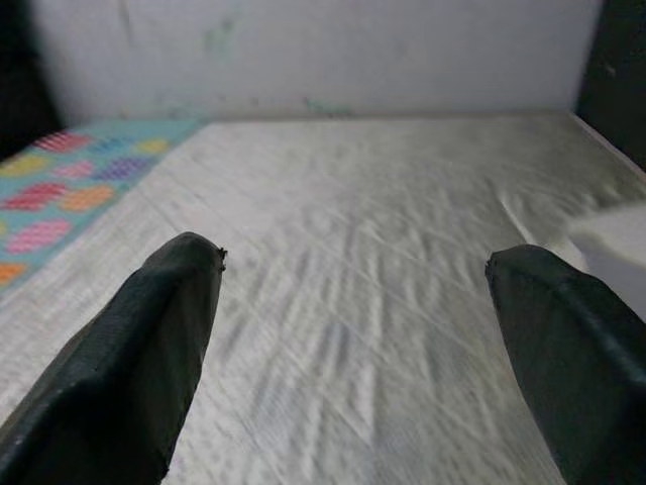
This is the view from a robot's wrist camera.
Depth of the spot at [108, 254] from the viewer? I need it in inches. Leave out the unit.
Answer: 31.7
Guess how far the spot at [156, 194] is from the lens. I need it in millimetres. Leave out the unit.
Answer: 1003
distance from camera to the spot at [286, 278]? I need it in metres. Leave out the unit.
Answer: 0.695
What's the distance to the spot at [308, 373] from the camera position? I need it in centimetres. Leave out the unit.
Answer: 53.1
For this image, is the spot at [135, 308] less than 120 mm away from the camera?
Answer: Yes
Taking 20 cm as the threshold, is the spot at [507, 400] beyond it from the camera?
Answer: Yes
